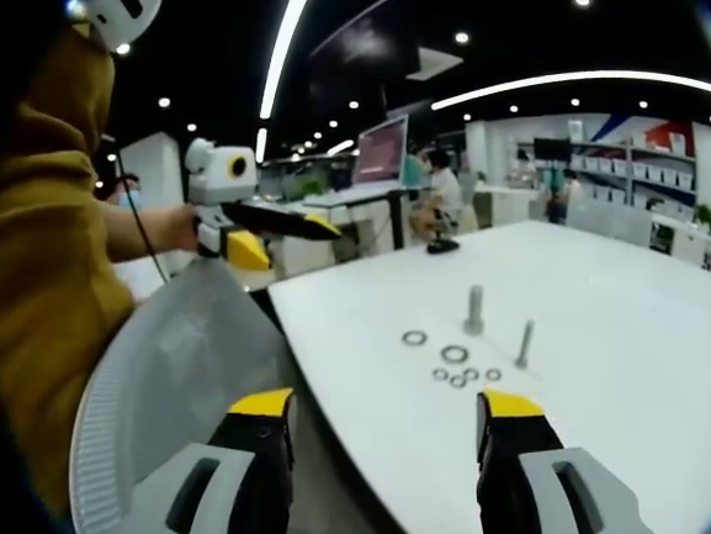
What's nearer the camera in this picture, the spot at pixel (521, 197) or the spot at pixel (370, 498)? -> The spot at pixel (370, 498).
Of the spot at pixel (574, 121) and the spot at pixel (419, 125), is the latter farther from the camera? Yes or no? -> No.
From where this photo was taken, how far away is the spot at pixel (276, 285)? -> Around 2.0 ft.
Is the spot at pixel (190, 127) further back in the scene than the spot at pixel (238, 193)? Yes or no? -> Yes.
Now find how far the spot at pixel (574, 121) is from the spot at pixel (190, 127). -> Around 20.6 ft.
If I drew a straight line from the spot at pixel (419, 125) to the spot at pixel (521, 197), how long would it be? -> Around 4.7 ft.
